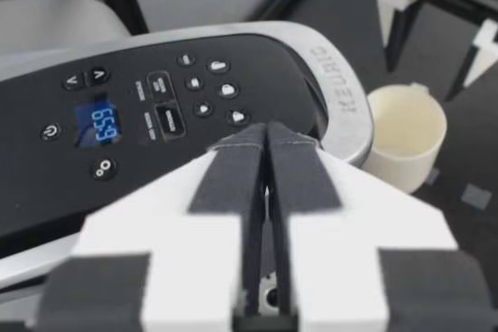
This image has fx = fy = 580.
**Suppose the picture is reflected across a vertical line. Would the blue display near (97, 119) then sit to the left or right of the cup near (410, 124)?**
right

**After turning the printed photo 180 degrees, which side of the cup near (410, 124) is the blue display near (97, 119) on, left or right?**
right

